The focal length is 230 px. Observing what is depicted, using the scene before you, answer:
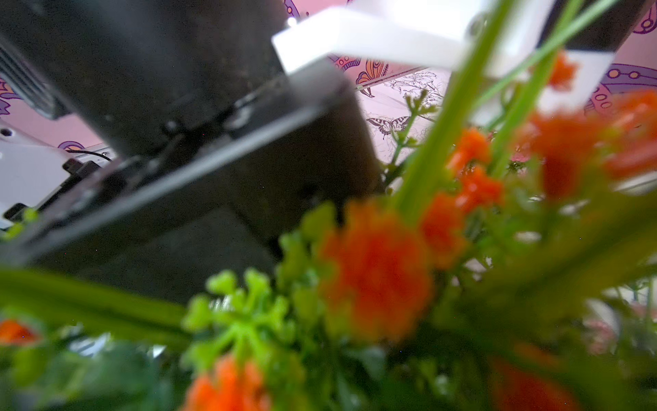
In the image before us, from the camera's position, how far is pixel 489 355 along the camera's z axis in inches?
2.11

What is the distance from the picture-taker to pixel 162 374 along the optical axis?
2.37 inches

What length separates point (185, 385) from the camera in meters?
0.06

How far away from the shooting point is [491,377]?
5.3cm

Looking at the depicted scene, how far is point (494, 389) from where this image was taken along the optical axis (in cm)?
5.2

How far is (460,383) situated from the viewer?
5.4 cm

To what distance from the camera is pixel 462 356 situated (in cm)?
5.5

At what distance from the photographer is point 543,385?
0.160 ft
